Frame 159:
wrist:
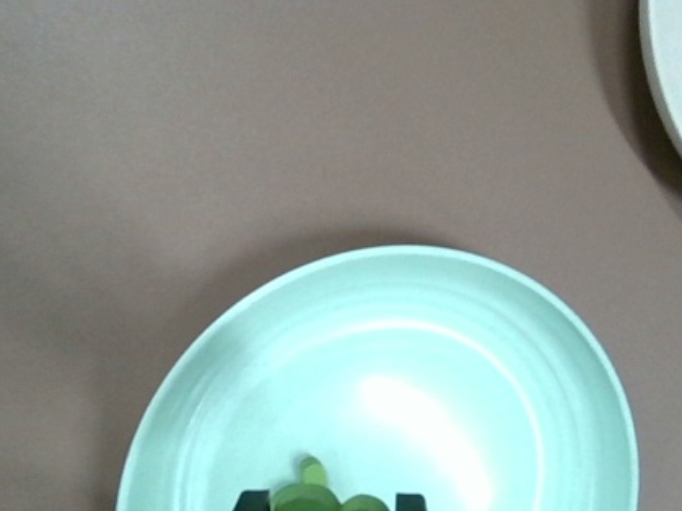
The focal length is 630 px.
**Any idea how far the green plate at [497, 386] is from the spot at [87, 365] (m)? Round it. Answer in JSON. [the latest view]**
{"value_m": 0.16}

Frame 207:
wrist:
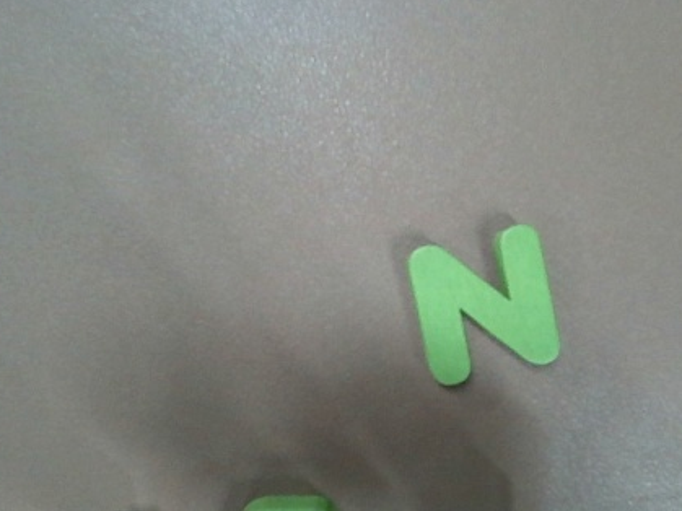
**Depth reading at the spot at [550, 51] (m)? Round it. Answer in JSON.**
{"value_m": 0.14}

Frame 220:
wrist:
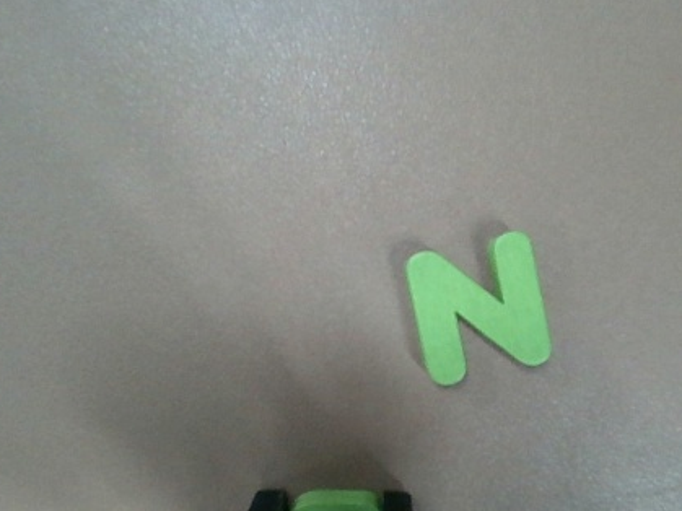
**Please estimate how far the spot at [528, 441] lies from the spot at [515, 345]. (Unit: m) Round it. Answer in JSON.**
{"value_m": 0.03}

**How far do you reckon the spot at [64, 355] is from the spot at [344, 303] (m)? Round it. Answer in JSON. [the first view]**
{"value_m": 0.10}

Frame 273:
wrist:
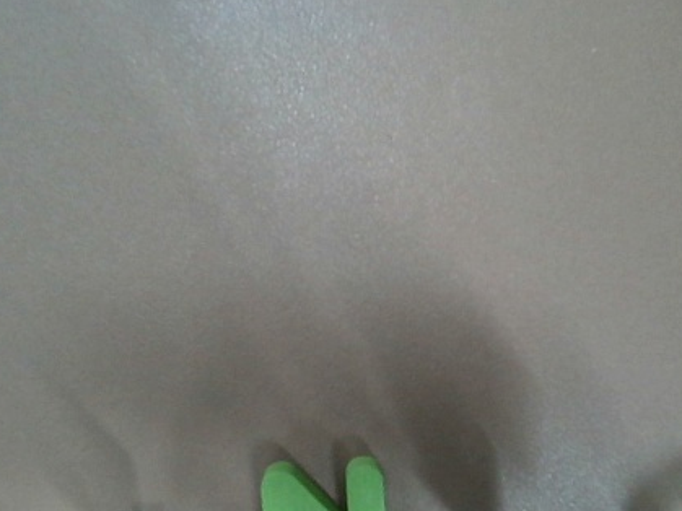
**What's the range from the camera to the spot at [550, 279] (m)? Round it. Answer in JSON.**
{"value_m": 0.15}

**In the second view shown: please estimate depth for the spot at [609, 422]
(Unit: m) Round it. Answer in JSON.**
{"value_m": 0.14}

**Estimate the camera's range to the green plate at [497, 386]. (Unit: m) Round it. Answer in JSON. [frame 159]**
{"value_m": 0.25}

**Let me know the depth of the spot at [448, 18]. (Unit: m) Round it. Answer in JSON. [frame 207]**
{"value_m": 0.15}

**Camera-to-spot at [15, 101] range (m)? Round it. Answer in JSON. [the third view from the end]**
{"value_m": 0.15}

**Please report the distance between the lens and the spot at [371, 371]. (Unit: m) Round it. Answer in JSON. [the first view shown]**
{"value_m": 0.24}

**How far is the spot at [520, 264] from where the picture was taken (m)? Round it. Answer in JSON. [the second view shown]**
{"value_m": 0.14}

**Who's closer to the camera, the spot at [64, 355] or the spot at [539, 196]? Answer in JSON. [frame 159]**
{"value": "spot at [64, 355]"}

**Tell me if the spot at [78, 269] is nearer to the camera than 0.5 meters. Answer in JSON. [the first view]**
{"value": true}

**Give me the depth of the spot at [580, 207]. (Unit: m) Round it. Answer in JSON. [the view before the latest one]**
{"value_m": 0.15}

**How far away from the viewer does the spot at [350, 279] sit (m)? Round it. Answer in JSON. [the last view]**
{"value_m": 0.15}

